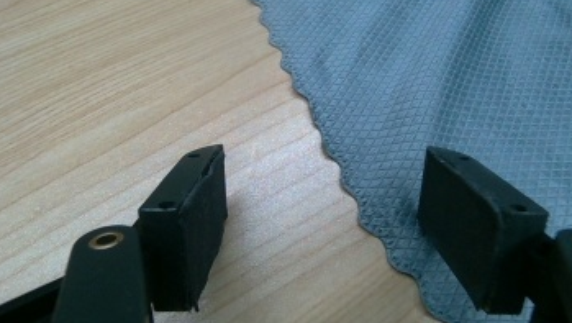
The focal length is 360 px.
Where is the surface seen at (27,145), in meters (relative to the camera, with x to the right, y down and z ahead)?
(-0.087, -0.006, 0.120)

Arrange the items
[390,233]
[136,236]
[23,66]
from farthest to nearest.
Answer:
[23,66] > [390,233] > [136,236]

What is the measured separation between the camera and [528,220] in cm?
6.3

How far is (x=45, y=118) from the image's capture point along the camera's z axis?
0.125m

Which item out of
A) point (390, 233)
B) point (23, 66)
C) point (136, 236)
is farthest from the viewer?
point (23, 66)

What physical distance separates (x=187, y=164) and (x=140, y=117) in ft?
0.176

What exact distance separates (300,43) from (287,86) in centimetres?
2.3

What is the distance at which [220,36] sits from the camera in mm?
145

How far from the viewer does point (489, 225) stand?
67mm

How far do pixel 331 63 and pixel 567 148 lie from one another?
8.6 cm

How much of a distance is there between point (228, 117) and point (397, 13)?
0.287 ft

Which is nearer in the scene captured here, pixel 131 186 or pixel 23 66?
pixel 131 186

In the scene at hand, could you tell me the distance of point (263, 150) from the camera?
11.9 cm

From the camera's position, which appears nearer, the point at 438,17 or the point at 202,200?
the point at 202,200

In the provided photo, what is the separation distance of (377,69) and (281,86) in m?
0.038

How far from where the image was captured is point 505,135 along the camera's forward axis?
0.120m

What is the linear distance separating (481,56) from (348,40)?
0.052 metres

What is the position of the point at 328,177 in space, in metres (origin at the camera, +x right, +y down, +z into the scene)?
(0.014, 0.005, 0.114)

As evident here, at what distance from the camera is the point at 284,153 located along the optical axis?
0.118 m

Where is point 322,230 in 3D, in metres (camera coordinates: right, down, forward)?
(0.011, 0.020, 0.105)

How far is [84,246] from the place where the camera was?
0.063 m

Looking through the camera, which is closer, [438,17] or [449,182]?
[449,182]

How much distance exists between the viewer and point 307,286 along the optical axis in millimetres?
98
